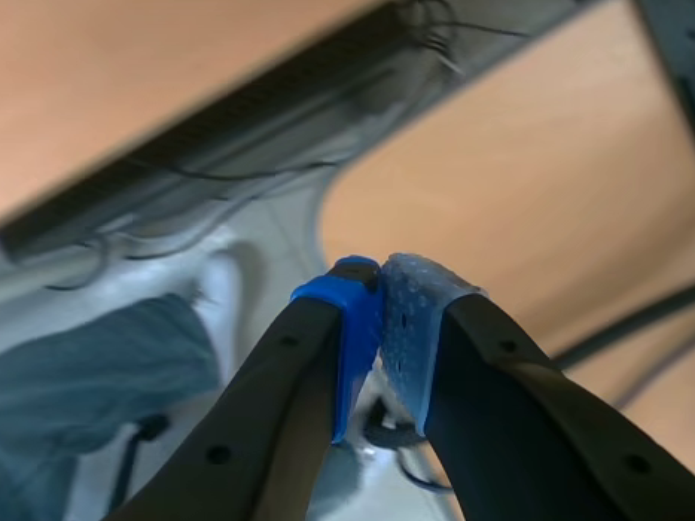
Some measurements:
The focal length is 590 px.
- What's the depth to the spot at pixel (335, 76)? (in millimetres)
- Approximately 543 millimetres.
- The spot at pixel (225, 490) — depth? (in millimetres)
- Approximately 64 millimetres.
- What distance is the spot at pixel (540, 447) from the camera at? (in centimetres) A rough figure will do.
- Approximately 8 centimetres.
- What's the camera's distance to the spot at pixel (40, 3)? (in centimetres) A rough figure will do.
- Approximately 38 centimetres.
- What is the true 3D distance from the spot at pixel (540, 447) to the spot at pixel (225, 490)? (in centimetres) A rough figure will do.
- Approximately 4 centimetres.
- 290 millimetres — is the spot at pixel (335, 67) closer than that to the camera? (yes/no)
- No.
